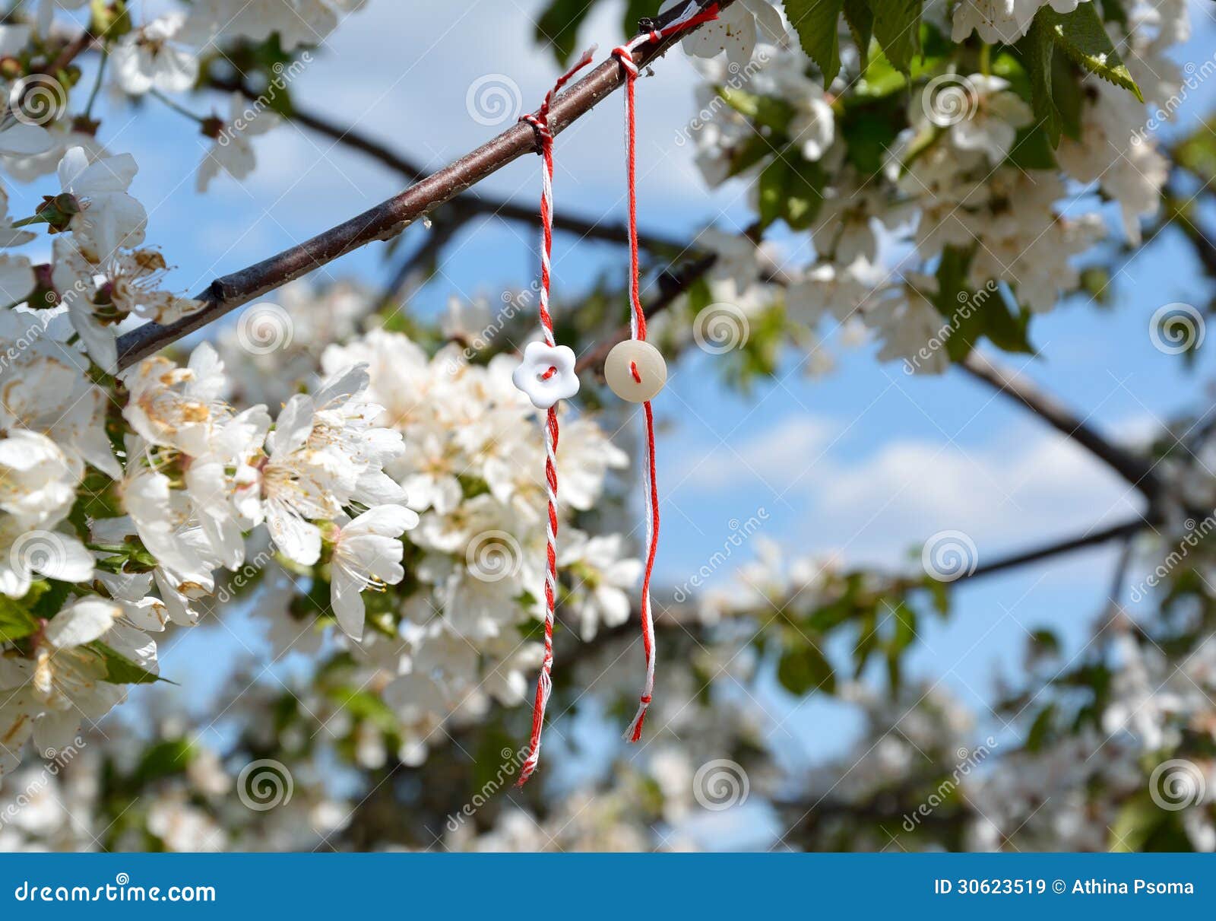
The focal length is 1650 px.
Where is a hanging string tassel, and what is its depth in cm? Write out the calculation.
Position in the image: (549, 389)
Endpoints: (524, 779), (591, 49)
Size in pixels = sqrt((591 - 524)**2 + (779 - 49)**2) = 733 px
Physical size ~ 14.0 cm
Distance from the camera = focal length * physical size / size in pixels = 1650 * 14.0 / 733 = 31.5 cm
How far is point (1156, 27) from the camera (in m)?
0.45
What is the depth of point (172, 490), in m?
0.29
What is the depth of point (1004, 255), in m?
0.45
